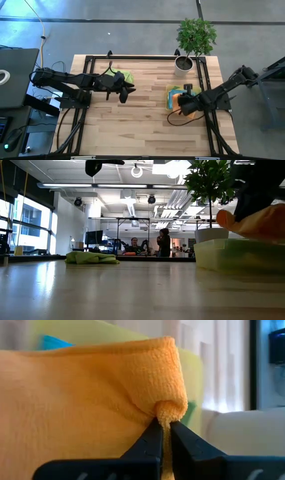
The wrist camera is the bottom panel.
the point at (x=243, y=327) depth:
387 mm
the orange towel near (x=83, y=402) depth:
124 mm
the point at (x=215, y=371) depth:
326 mm
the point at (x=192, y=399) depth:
291 mm
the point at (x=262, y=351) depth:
404 mm
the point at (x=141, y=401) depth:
107 mm
